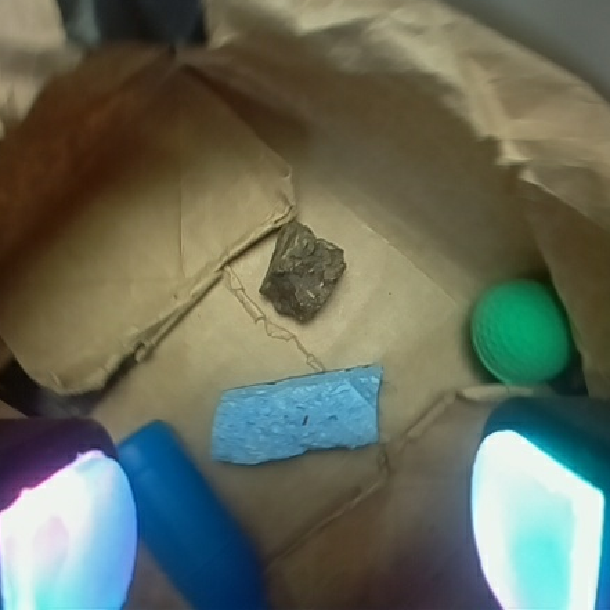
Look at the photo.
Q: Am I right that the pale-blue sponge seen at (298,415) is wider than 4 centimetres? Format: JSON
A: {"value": false}
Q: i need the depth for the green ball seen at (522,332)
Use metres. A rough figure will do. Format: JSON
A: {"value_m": 0.16}
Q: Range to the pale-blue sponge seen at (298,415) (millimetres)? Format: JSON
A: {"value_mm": 176}
